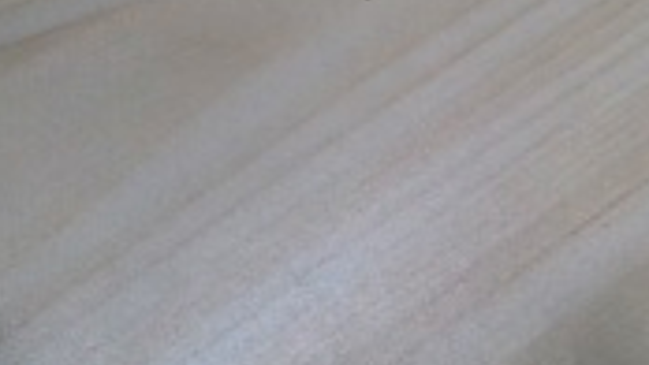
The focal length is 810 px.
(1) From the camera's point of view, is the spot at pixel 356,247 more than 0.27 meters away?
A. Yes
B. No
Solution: B. No
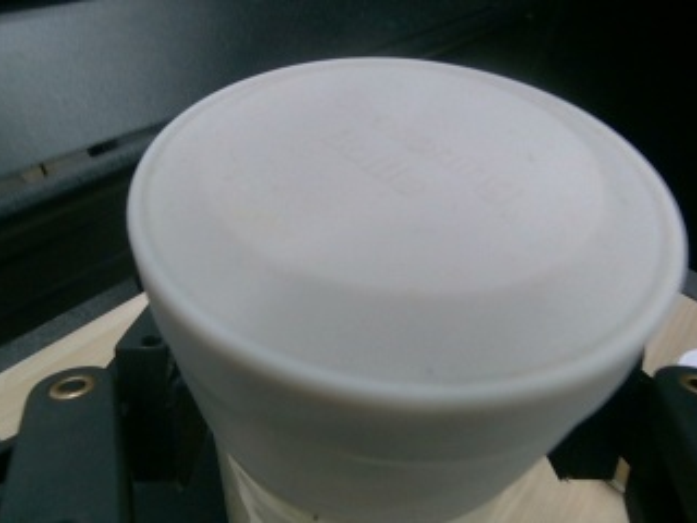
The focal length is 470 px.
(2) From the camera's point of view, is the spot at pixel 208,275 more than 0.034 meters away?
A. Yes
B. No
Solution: A. Yes
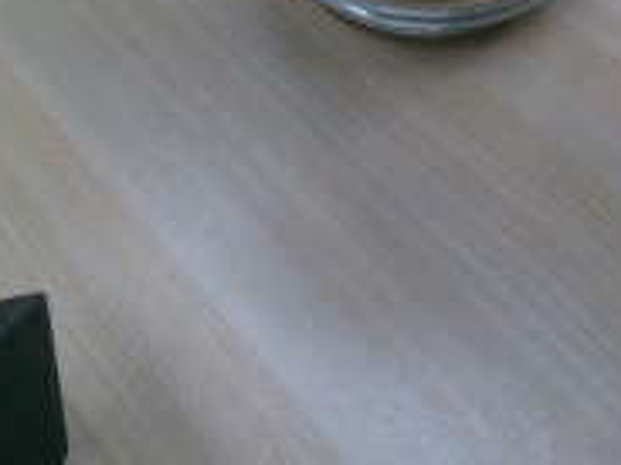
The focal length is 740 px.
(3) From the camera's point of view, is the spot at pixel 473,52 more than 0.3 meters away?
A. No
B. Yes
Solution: A. No
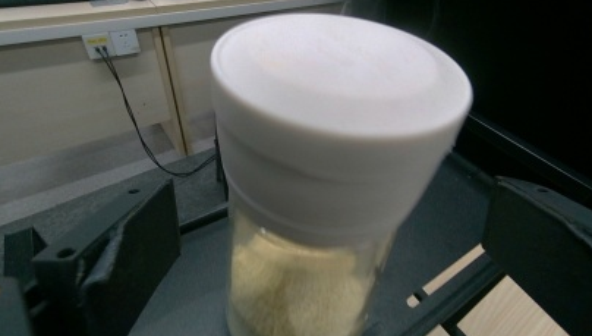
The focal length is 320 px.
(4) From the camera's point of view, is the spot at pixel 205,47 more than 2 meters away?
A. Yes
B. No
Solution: B. No
